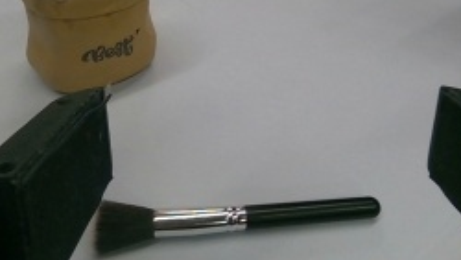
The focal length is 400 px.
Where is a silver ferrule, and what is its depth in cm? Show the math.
Location: (176, 222)
Opposite edges: (153, 224), (245, 218)
Apparent span = sqrt((245 - 153)**2 + (224 - 218)**2) = 92 px
Physical span ~ 4.6 cm
Depth = focal length * physical span / apparent span = 400 * 4.6 / 92 = 20.0 cm
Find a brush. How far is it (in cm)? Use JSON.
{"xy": [130, 224], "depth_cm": 19.1}
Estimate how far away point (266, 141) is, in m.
0.251
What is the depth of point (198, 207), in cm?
21.3
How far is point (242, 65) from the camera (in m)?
0.302
